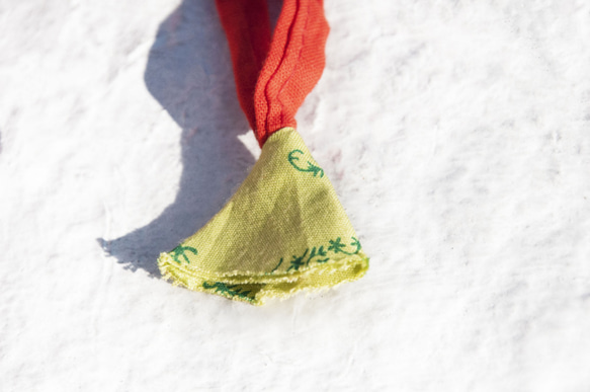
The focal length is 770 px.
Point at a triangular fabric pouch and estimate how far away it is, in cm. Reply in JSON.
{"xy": [271, 233], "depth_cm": 22.1}
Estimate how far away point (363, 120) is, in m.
0.252
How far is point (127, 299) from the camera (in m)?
0.232
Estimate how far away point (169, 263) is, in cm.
22.0
